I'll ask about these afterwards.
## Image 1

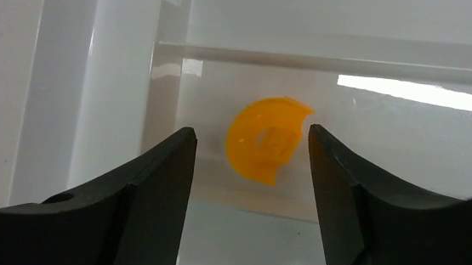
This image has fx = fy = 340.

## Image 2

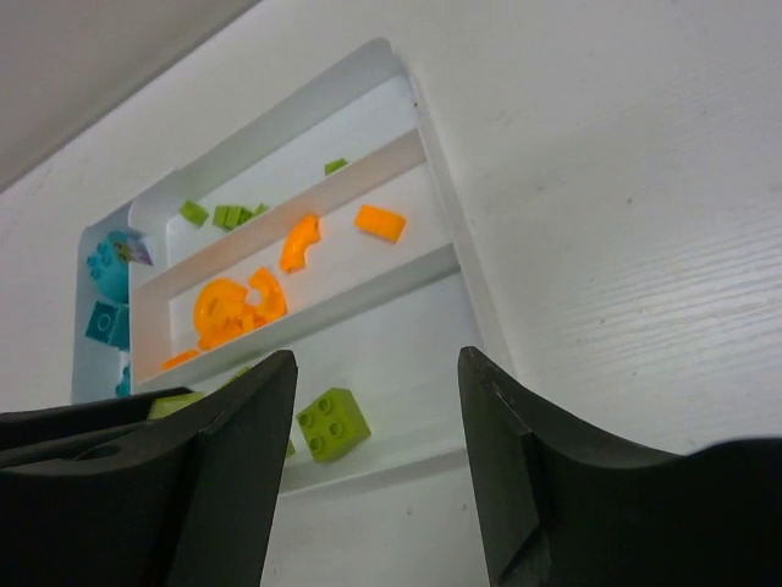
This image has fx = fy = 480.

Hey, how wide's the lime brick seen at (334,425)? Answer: About 3.6 cm
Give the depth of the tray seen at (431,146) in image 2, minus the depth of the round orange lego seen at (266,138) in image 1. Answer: 10.1 cm
